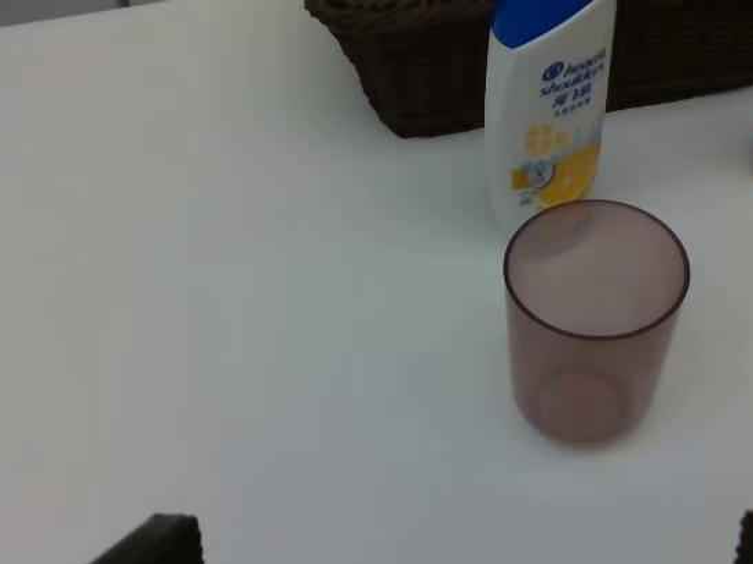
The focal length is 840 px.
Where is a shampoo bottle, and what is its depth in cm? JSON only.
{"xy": [548, 44], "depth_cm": 34.3}
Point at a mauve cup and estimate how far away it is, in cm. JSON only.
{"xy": [598, 271], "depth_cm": 36.1}
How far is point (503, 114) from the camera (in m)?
0.377
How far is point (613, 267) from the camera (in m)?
0.358
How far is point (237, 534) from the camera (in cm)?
37.3
